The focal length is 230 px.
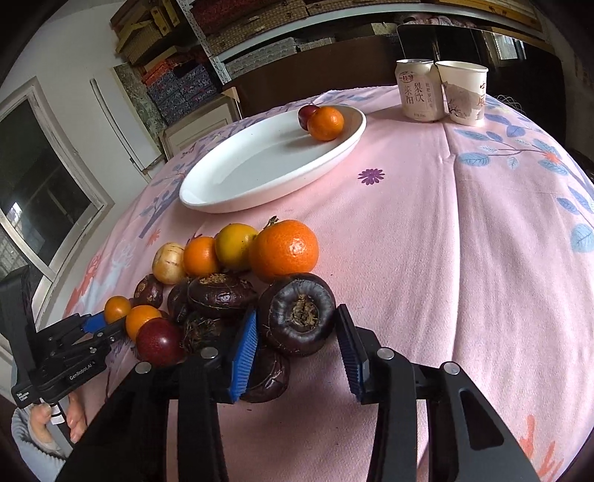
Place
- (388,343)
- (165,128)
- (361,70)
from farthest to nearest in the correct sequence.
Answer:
(165,128)
(361,70)
(388,343)

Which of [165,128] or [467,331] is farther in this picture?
[165,128]

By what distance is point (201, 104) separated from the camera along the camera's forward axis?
1124mm

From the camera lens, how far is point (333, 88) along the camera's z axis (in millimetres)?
870

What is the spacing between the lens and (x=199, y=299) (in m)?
0.127

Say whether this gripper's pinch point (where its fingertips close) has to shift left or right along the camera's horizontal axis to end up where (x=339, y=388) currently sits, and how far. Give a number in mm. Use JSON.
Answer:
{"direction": "right", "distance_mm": 20}

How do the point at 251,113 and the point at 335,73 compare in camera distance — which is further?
the point at 251,113

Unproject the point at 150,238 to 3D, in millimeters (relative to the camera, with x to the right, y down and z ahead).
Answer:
(-224, -22, 295)

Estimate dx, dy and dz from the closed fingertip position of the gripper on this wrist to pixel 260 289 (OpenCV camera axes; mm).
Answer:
(-28, -10, 33)

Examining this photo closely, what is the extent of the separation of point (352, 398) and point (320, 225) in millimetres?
129

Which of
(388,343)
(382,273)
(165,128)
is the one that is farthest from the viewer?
(165,128)

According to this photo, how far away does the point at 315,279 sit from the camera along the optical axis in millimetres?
118

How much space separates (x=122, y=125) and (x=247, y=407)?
1644 millimetres

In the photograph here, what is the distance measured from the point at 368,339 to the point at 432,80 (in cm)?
31.4

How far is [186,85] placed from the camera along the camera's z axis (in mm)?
1017

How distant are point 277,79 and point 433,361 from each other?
123.1 centimetres

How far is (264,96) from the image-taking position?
973 mm

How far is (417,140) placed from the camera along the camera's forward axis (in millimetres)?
217

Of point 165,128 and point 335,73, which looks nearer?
point 335,73

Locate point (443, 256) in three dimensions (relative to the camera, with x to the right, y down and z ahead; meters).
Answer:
(0.091, 0.002, 0.124)

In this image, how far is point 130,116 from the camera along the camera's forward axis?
98.6 centimetres

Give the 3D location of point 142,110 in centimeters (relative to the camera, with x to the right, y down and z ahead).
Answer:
(-106.2, -96.9, 105.6)

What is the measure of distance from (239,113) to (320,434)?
127.4 centimetres

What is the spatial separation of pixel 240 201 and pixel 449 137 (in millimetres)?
243

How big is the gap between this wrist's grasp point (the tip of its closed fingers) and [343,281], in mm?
35

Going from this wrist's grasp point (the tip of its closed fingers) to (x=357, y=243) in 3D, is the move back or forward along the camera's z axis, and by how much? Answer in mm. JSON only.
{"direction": "forward", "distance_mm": 29}

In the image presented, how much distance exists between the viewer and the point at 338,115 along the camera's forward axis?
0.792ft
